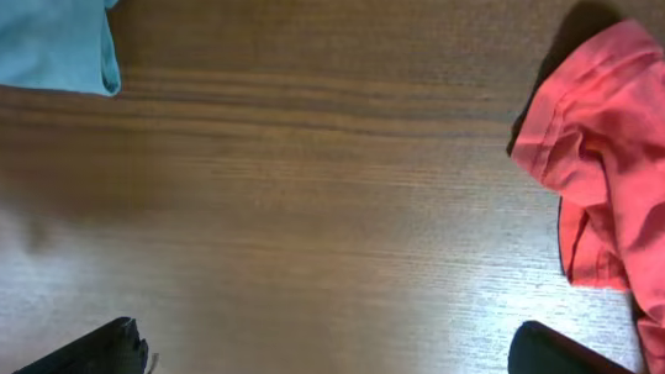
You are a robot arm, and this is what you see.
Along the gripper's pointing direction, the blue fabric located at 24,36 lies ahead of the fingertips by 15 cm.
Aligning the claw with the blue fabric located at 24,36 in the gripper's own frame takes 16 cm left and 6 cm up.
